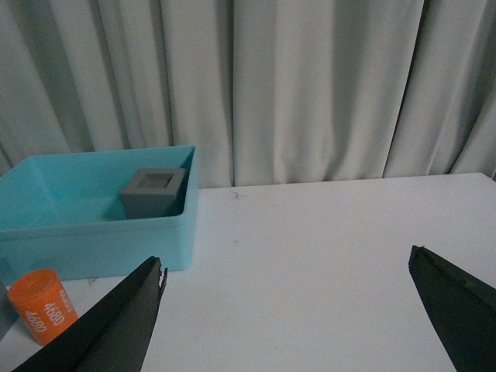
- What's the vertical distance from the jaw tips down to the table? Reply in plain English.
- I'd estimate 269 mm.
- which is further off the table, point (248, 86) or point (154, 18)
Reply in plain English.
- It's point (154, 18).
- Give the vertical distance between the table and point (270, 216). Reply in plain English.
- It's 0 mm up.
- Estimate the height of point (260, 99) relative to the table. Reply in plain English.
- Its height is 192 mm.
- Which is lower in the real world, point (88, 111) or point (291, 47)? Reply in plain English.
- It's point (88, 111).
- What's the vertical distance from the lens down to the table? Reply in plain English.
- The camera is at 341 mm.
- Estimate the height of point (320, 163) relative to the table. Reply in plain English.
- Its height is 41 mm.
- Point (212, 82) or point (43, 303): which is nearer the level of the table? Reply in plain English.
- Point (43, 303) is lower.
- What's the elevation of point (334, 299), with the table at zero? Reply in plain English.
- Its height is 0 mm.
